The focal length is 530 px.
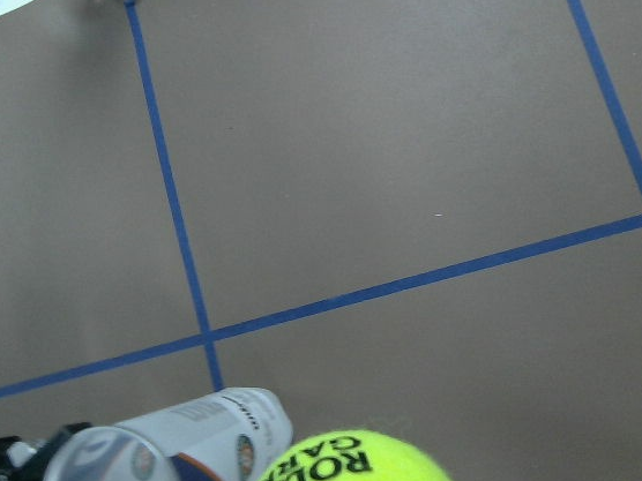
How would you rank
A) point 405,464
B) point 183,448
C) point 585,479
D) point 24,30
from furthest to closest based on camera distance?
point 24,30 > point 585,479 > point 183,448 > point 405,464

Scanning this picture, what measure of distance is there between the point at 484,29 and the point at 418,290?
238mm

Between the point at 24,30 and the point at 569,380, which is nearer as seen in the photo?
the point at 569,380

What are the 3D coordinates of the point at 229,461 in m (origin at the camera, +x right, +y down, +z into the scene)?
(-0.055, 0.134, 0.323)

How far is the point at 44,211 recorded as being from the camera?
54.2 centimetres

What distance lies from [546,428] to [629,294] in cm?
12.4

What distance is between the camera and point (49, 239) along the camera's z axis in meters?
0.538

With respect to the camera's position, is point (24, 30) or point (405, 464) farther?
point (24, 30)

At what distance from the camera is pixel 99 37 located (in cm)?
55.0

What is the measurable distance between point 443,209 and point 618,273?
144 millimetres

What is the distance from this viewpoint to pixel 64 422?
1.686 feet

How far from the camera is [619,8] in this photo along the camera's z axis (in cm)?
44.9

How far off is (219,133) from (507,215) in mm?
274

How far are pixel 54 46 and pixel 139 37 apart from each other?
101 millimetres

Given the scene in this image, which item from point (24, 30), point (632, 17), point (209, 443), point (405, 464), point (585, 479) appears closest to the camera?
point (405, 464)

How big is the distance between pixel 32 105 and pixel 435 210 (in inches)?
17.14

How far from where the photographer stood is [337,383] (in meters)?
0.464

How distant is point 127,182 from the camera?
526mm

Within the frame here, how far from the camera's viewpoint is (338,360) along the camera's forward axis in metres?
0.466

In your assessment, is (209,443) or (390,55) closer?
(209,443)

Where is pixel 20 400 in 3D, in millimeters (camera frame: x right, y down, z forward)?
(-299, 160, 526)

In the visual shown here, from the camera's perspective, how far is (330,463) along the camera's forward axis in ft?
0.452

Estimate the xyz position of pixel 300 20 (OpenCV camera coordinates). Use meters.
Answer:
(-0.019, -0.212, 0.507)
